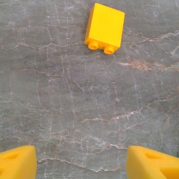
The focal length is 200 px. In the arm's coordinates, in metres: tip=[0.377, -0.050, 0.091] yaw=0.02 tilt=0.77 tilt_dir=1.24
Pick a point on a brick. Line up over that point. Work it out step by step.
Brick: pixel (105, 28)
Where the gripper would land: (52, 146)
Gap right in the image ~ 0.045 m
Gap up in the image ~ 0.105 m
Image right, in the arm's axes = (cos(yaw), sin(yaw)) = (cos(0.02), sin(0.02)) = (1.000, 0.020)
Image up, in the arm's axes = (-sin(yaw), cos(yaw)) = (-0.020, 1.000)
Move = gap right * image right + gap up * image up = 0.045 * (1.000, 0.020) + 0.105 * (-0.020, 1.000) = (0.043, 0.106) m
New position = tip + move = (0.377, -0.050) + (0.043, 0.106) = (0.420, 0.056) m
Distance to move = sqrt(0.043**2 + 0.106**2) = 0.114 m
Already lined up (within 0.02 m)? 0.114 >= 0.02, so no
